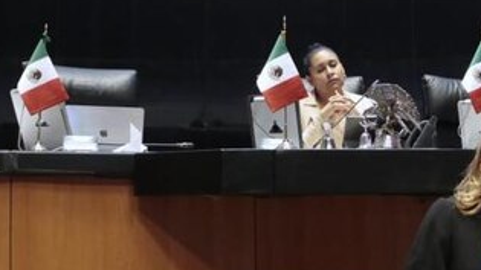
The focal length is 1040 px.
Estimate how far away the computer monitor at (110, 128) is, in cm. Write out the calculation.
Endpoints: (67, 123), (144, 126)
Real size ~ 30.7 cm
Size in pixels = sqrt((144 - 67)**2 + (126 - 123)**2) = 77 px
Depth = focal length * real size / size in pixels = 1040 * 30.7 / 77 = 414.6 cm
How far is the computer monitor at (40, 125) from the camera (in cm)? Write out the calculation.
Endpoints: (12, 90), (59, 148)
Real size ~ 28.1 cm
Size in pixels = sqrt((59 - 12)**2 + (148 - 90)**2) = 75 px
Depth = focal length * real size / size in pixels = 1040 * 28.1 / 75 = 389.7 cm
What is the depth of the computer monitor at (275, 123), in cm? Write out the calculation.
Endpoints: (260, 96), (260, 149)
Real size ~ 21.5 cm
Size in pixels = 149 - 96 = 53 px
Depth = focal length * real size / size in pixels = 1040 * 21.5 / 53 = 421.9 cm
